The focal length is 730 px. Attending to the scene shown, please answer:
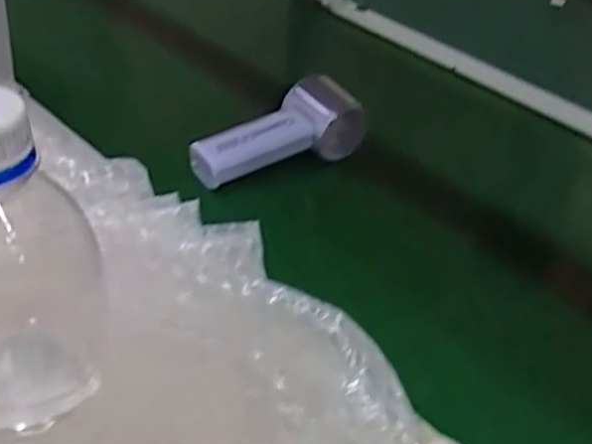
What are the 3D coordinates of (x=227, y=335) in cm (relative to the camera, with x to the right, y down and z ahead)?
(-3.0, 5.0, 32.1)

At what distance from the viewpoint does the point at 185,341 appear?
1.046 feet

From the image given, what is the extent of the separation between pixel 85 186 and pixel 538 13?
94.1cm

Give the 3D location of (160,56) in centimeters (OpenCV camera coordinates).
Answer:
(-17.2, -21.0, 91.5)

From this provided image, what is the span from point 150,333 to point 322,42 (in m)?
0.65

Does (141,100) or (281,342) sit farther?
(141,100)

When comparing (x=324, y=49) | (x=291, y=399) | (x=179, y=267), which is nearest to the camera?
(x=291, y=399)

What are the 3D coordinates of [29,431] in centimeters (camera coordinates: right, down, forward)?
(-11.5, 9.0, 30.8)

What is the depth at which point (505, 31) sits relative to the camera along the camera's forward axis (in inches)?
45.15

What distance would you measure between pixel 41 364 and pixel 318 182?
38.7cm

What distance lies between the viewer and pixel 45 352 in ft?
0.99

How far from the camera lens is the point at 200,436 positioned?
32.8 cm

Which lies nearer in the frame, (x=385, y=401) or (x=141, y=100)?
(x=385, y=401)

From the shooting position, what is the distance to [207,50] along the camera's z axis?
2.931 ft

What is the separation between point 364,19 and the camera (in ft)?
3.00

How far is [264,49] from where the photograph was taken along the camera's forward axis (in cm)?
95.6

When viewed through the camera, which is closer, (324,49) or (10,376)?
(10,376)

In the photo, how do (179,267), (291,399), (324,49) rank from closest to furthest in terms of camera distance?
(291,399) < (179,267) < (324,49)

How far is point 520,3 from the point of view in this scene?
1127mm

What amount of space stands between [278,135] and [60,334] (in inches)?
13.35

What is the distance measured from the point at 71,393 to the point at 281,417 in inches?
3.86

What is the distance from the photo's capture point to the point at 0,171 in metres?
0.19

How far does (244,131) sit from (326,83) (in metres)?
0.09
